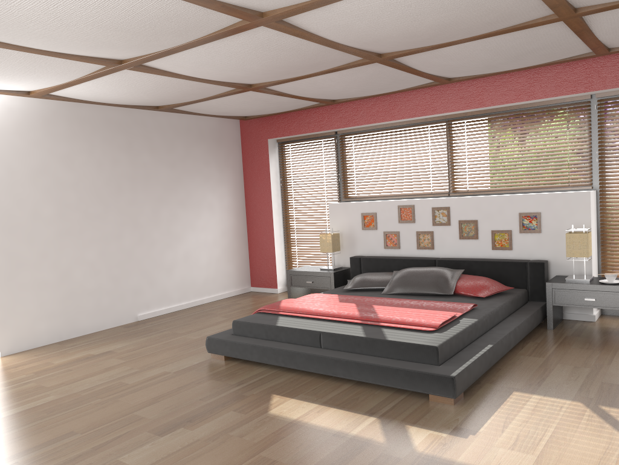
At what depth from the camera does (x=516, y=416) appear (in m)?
3.05

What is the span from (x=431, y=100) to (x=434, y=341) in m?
3.15

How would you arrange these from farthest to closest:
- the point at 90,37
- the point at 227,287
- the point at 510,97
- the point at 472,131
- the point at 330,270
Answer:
the point at 227,287
the point at 330,270
the point at 472,131
the point at 510,97
the point at 90,37

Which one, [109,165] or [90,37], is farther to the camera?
[109,165]

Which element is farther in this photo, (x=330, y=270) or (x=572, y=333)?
(x=330, y=270)

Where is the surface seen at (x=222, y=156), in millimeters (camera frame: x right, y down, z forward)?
(-1172, -1025, 7244)

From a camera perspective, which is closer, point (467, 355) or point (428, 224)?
point (467, 355)

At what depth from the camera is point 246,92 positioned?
5.38m

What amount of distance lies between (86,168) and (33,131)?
64cm

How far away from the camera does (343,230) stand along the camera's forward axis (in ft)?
21.4

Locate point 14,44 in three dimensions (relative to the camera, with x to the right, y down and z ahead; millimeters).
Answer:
(-1841, -1170, 3343)

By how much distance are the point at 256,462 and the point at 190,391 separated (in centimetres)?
122

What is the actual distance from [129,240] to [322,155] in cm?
260

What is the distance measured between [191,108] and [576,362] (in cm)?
455

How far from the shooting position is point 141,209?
621cm

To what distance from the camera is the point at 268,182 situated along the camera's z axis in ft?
23.9

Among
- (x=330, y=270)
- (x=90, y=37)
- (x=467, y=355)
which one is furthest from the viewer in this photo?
(x=330, y=270)

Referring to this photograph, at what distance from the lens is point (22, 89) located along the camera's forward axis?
4.61 meters

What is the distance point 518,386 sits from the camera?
3.49 meters

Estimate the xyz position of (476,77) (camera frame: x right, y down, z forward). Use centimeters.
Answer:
(163, -151, 524)

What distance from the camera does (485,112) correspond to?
5624 mm

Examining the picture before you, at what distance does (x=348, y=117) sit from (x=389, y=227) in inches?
56.7

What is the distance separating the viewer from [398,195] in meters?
6.33
